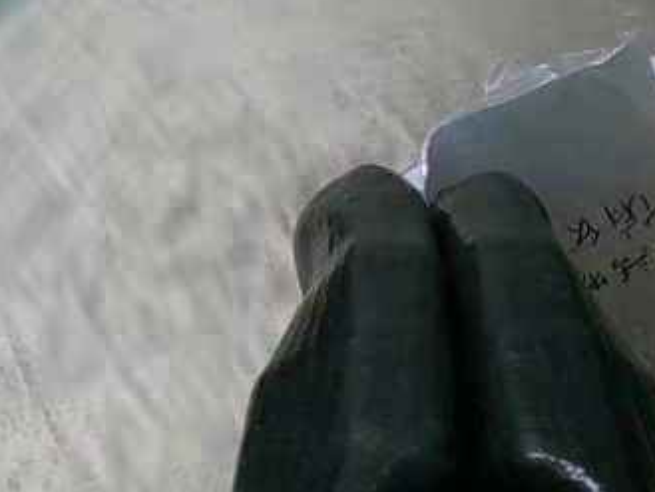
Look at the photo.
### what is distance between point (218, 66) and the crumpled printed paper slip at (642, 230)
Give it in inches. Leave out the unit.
29

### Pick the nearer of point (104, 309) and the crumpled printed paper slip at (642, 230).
crumpled printed paper slip at (642, 230)

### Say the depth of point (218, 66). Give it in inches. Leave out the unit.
32

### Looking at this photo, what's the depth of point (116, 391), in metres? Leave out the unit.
0.53

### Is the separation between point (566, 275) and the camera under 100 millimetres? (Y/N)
Y.

